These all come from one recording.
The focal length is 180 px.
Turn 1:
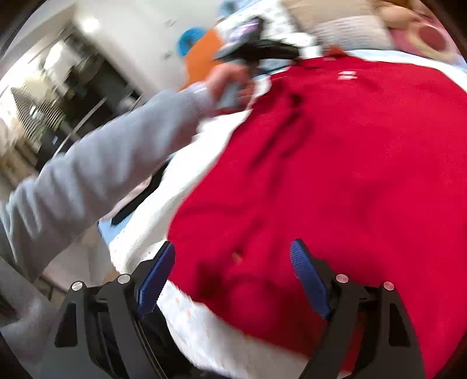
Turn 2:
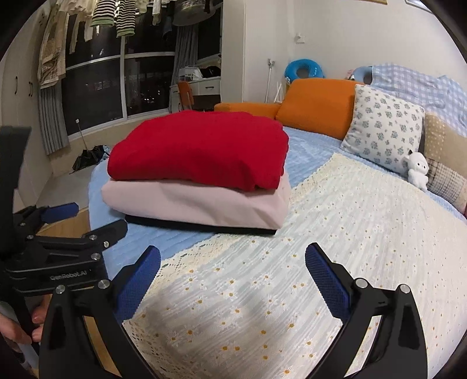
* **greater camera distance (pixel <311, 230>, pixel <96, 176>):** Pixel <96, 176>.
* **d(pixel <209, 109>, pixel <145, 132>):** 158.0 centimeters.
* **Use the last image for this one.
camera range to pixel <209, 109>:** 167.7 centimeters.
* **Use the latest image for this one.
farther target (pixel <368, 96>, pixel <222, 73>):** Pixel <222, 73>.
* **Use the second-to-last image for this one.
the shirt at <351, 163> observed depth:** 15.2 centimeters.
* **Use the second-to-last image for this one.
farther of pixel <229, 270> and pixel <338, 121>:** Pixel <338, 121>.
